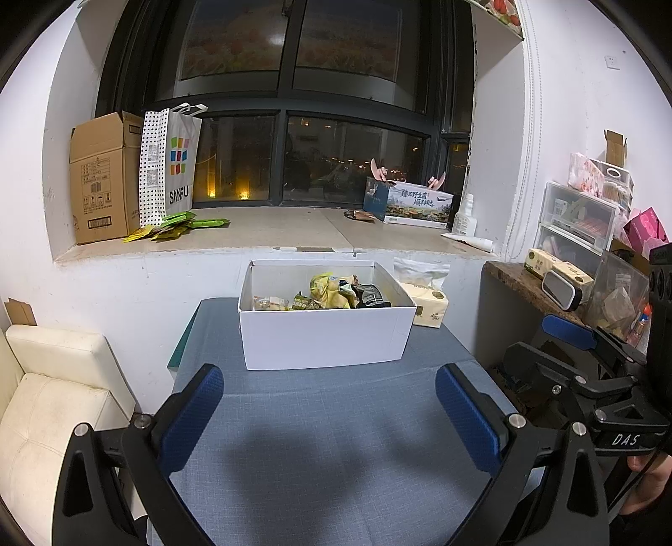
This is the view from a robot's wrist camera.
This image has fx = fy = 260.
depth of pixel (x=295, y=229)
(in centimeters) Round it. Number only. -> 73
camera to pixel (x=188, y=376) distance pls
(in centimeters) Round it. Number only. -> 37
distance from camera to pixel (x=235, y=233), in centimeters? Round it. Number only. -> 65
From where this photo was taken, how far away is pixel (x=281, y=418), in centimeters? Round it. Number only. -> 33
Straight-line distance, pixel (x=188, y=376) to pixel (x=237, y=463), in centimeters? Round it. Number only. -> 18
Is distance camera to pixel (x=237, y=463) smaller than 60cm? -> Yep
